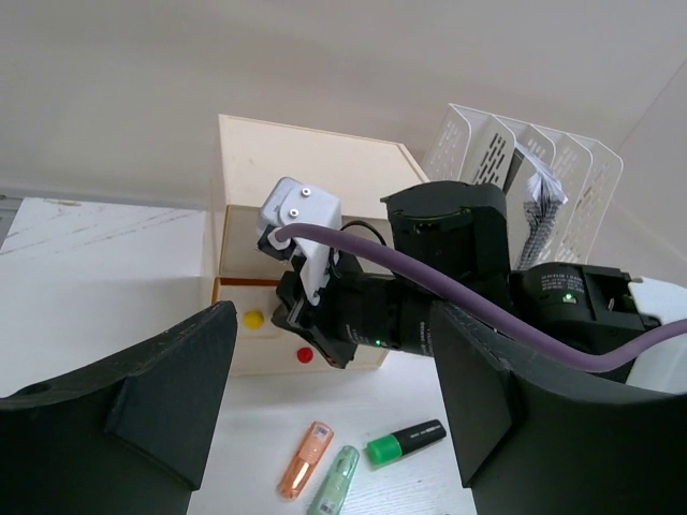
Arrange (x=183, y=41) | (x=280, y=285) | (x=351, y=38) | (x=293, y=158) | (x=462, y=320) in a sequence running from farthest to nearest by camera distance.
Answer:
(x=351, y=38) → (x=183, y=41) → (x=293, y=158) → (x=280, y=285) → (x=462, y=320)

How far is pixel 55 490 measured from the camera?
6.3 centimetres

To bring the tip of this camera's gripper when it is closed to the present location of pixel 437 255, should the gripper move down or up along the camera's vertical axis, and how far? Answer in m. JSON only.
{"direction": "up", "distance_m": 0.021}

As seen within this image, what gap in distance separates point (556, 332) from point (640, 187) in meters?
0.830

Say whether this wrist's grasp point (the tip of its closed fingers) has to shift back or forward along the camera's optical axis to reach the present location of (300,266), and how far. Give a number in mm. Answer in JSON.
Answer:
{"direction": "forward", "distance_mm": 133}

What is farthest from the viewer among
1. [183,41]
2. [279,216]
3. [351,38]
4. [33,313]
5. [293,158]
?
[351,38]

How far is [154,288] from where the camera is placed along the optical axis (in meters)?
0.553

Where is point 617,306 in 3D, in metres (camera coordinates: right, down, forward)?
(0.165, 0.026, 0.254)

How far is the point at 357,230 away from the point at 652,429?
34.4 centimetres

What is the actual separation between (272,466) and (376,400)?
154mm

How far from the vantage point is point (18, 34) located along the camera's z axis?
20.07 inches

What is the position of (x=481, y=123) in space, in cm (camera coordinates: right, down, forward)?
(21.3, -22.1, 66.1)

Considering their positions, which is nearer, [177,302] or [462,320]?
[462,320]

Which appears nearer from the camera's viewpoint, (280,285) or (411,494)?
(280,285)

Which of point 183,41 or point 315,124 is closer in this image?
point 183,41

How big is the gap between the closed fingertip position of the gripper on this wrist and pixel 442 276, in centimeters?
5.0

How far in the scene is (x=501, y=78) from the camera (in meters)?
0.721

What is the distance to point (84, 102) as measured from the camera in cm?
57.7

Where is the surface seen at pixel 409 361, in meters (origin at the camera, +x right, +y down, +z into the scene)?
(0.088, 0.137, 0.588)

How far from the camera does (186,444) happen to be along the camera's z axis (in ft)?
0.342

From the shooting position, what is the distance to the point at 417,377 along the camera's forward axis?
1.876 ft

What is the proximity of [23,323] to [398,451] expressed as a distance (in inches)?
17.32

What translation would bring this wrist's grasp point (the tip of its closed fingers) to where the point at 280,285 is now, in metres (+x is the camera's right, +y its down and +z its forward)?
(-0.042, 0.000, 0.159)

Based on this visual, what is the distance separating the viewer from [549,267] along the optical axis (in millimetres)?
276

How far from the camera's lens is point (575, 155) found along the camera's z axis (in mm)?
701

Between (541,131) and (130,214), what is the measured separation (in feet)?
2.221

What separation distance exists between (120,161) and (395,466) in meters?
0.586
